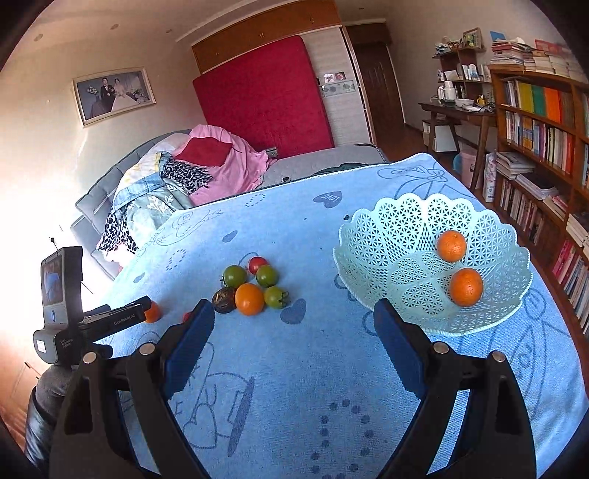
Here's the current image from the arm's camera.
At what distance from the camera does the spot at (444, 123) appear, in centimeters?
193.7 cm
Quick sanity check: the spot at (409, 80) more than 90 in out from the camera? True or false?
true
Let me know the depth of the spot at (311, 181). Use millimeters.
575 mm
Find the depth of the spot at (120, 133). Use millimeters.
1616 mm
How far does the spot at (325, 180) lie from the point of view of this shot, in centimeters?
55.4 cm
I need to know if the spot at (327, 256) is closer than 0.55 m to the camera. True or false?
true
